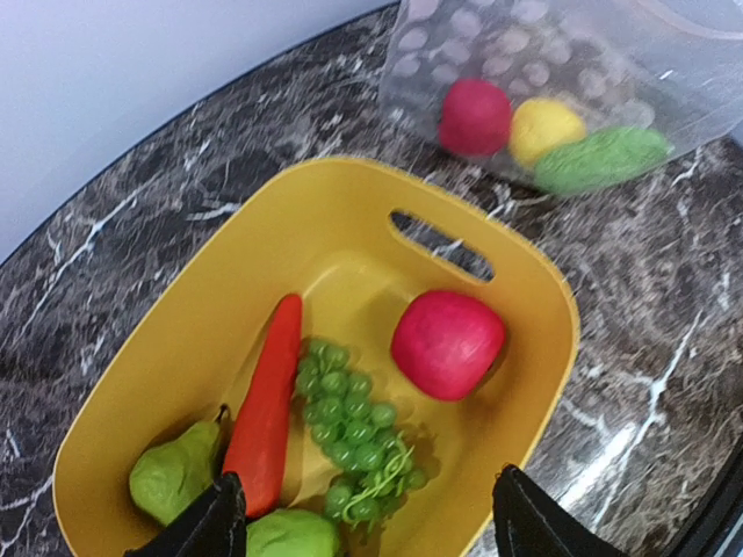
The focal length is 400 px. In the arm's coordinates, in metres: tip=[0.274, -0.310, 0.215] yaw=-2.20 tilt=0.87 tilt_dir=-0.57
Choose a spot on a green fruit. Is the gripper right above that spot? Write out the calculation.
Green fruit: pixel (174, 472)
Where the gripper would land: (386, 472)
Gap right in the image ~ -0.139 m
Gap up in the image ~ -0.008 m
Image right, in the arm's axes = (cos(yaw), sin(yaw)) = (cos(-2.20), sin(-2.20)) = (-0.589, -0.808)
Image up, in the arm's axes = (-sin(yaw), cos(yaw)) = (0.808, -0.589)
Move = gap right * image right + gap up * image up = -0.139 * (-0.589, -0.808) + (-0.008) * (0.808, -0.589) = (0.075, 0.117) m
New position = tip + move = (0.274, -0.310) + (0.075, 0.117) = (0.349, -0.193) m
Distance to move = sqrt(0.075**2 + 0.117**2) = 0.139 m
Lined up (within 0.02 m)? 0.139 >= 0.02, so no
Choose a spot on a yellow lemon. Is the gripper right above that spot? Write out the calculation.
Yellow lemon: pixel (546, 124)
Where the gripper would land: (386, 472)
Gap right in the image ~ 0.132 m
Gap up in the image ~ 0.231 m
Image right, in the arm's axes = (cos(yaw), sin(yaw)) = (cos(-2.20), sin(-2.20)) = (-0.589, -0.808)
Image up, in the arm's axes = (-sin(yaw), cos(yaw)) = (0.808, -0.589)
Move = gap right * image right + gap up * image up = 0.132 * (-0.589, -0.808) + 0.231 * (0.808, -0.589) = (0.109, -0.243) m
New position = tip + move = (0.274, -0.310) + (0.109, -0.243) = (0.383, -0.553) m
Distance to move = sqrt(0.109**2 + (-0.243)**2) = 0.266 m
Lined up (within 0.02 m)? 0.266 >= 0.02, so no
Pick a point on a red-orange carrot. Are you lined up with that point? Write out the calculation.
Red-orange carrot: pixel (257, 451)
Where the gripper would land: (386, 472)
Gap right in the image ~ -0.088 m
Gap up in the image ~ 0.012 m
Image right, in the arm's axes = (cos(yaw), sin(yaw)) = (cos(-2.20), sin(-2.20)) = (-0.589, -0.808)
Image up, in the arm's axes = (-sin(yaw), cos(yaw)) = (0.808, -0.589)
Move = gap right * image right + gap up * image up = -0.088 * (-0.589, -0.808) + 0.012 * (0.808, -0.589) = (0.062, 0.064) m
New position = tip + move = (0.274, -0.310) + (0.062, 0.064) = (0.336, -0.246) m
Distance to move = sqrt(0.062**2 + 0.064**2) = 0.089 m
Lined up (within 0.02 m)? 0.089 >= 0.02, so no
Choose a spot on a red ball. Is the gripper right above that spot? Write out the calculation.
Red ball: pixel (476, 110)
Where the gripper would land: (386, 472)
Gap right in the image ~ 0.084 m
Gap up in the image ~ 0.260 m
Image right, in the arm's axes = (cos(yaw), sin(yaw)) = (cos(-2.20), sin(-2.20)) = (-0.589, -0.808)
Image up, in the arm's axes = (-sin(yaw), cos(yaw)) = (0.808, -0.589)
Move = gap right * image right + gap up * image up = 0.084 * (-0.589, -0.808) + 0.260 * (0.808, -0.589) = (0.161, -0.221) m
New position = tip + move = (0.274, -0.310) + (0.161, -0.221) = (0.435, -0.531) m
Distance to move = sqrt(0.161**2 + (-0.221)**2) = 0.273 m
Lined up (within 0.02 m)? 0.273 >= 0.02, so no
